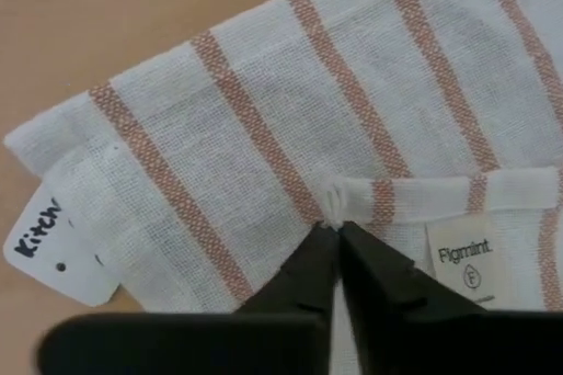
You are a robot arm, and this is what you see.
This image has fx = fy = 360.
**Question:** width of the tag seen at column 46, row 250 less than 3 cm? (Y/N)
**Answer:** Y

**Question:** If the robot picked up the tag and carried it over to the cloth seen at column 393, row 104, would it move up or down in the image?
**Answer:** up

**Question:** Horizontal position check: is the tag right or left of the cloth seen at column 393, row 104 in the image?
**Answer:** left

